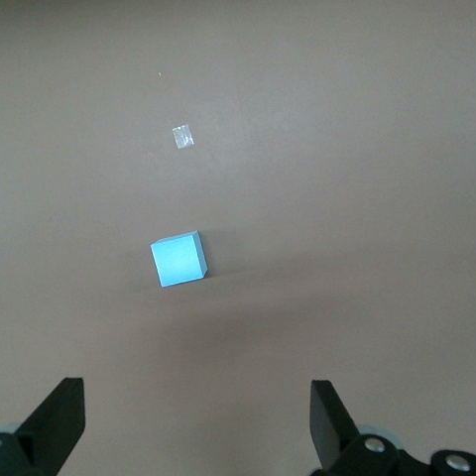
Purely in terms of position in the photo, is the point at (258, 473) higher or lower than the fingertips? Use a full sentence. In the photo, the point at (258, 473) appears lower than the fingertips.
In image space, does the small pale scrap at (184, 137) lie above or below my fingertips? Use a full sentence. The small pale scrap at (184, 137) appears above the fingertips in the shot.
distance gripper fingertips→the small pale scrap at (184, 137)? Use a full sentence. The gap between the jaw tips and the small pale scrap at (184, 137) is about 44 cm.
